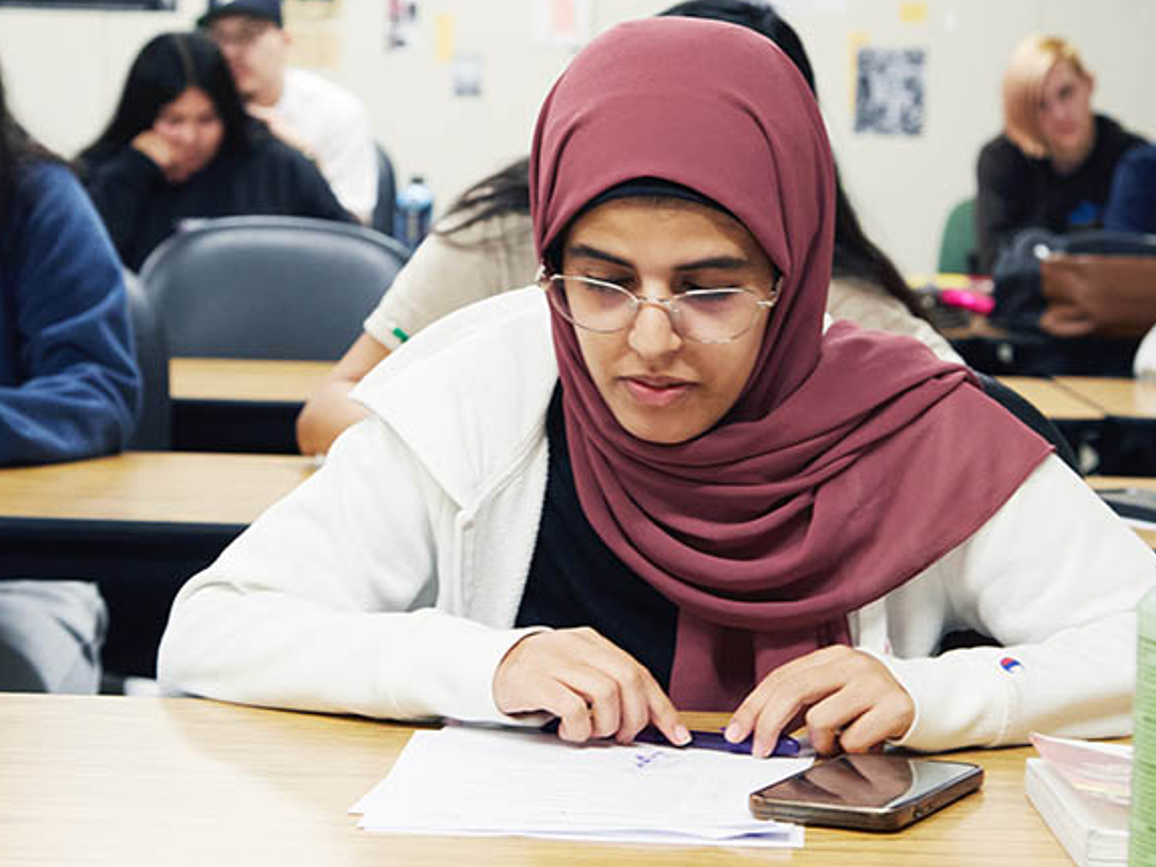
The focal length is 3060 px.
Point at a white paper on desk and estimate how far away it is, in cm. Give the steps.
Location: (575, 789)
Opposite edges: (354, 805), (801, 829)
Apparent size = √((801 - 354)² + (829 - 805)²) = 448 px
True size ≈ 25.3 cm
Depth = focal length × true size / apparent size = 3060 × 25.3 / 448 = 172.8 cm
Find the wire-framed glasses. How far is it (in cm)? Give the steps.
Location: (678, 306)
Opposite edges: (547, 298), (773, 306)
Apparent size = √((773 - 547)² + (306 - 298)²) = 226 px
True size ≈ 14.3 cm
Depth = focal length × true size / apparent size = 3060 × 14.3 / 226 = 193.6 cm
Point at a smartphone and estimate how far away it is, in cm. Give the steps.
Location: (867, 791)
Opposite edges: (752, 803), (984, 779)
Apparent size = √((984 - 752)² + (803 - 779)²) = 233 px
True size ≈ 13.0 cm
Depth = focal length × true size / apparent size = 3060 × 13.0 / 233 = 170.7 cm
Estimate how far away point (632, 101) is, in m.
1.949
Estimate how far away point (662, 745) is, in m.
1.831
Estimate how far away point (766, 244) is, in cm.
193.4
